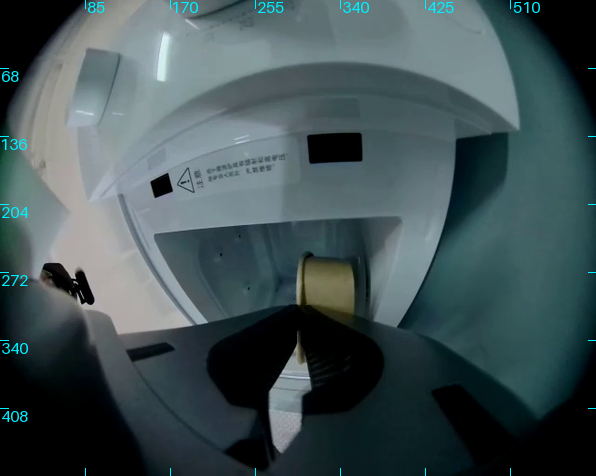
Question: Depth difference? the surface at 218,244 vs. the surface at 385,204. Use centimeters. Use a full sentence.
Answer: The surface at 218,244 is farther from the camera than the surface at 385,204 by 12.3 centimeters.

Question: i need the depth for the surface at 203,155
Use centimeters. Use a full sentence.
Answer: The distance from the camera to the surface at 203,155 is 5.6 centimeters.

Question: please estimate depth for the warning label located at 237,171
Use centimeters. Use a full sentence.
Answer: From the look of it, the warning label located at 237,171 is 6.0 centimeters from the camera.

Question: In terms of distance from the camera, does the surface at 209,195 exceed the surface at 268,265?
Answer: Nope.

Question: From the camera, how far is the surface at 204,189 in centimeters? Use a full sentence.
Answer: The z-distance from the camera to the surface at 204,189 is 6.6 centimeters.

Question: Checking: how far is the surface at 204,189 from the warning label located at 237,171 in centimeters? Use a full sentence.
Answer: In the real scene, the surface at 204,189 and the warning label located at 237,171 are separated by 2.3 centimeters, point to point.

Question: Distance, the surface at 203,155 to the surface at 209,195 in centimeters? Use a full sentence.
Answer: The surface at 203,155 and the surface at 209,195 are 2.1 centimeters apart.

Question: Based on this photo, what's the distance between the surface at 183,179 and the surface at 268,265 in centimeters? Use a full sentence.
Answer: distance from the surface at 183,179 to the surface at 268,265 is roughly 34.1 centimeters

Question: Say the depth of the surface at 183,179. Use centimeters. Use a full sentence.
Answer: Relative to the camera, the surface at 183,179 sits at a depth of 6.3 centimeters.

